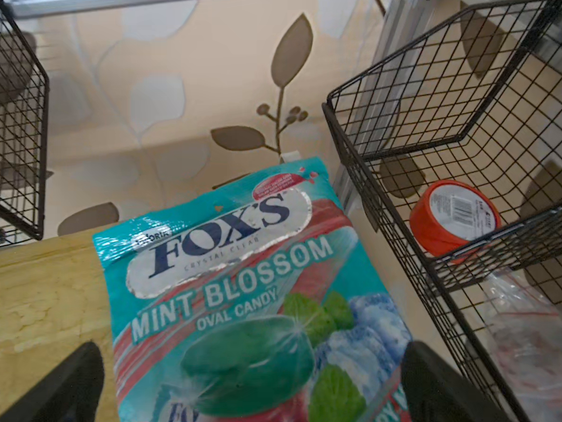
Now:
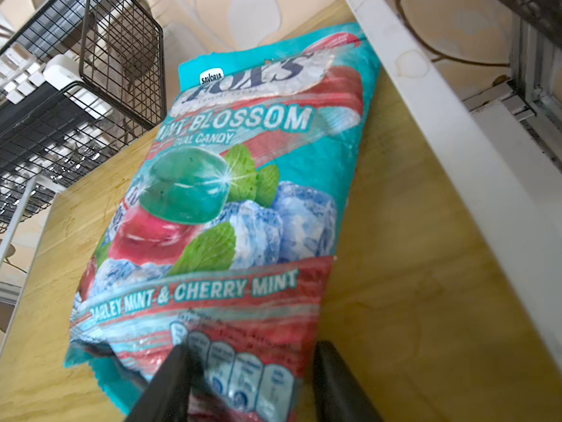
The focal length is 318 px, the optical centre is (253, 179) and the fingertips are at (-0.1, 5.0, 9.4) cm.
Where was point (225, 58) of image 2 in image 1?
[166, 214]
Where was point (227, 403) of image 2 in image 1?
out of view
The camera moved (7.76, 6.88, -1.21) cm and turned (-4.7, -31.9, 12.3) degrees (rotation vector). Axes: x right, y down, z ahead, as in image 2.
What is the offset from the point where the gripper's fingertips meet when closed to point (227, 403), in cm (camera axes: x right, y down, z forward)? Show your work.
In image 1: out of view, so can't triangulate
Depth: about 8.1 cm
Right of the camera: about -0.7 cm
Down from the camera: about 5.4 cm
Offset = (right, down, depth) - fingertips = (-0.7, 5.4, 8.1) - (-0.1, 5.0, 9.4) = (-0.6, 0.4, -1.3) cm
Between the fingers? yes
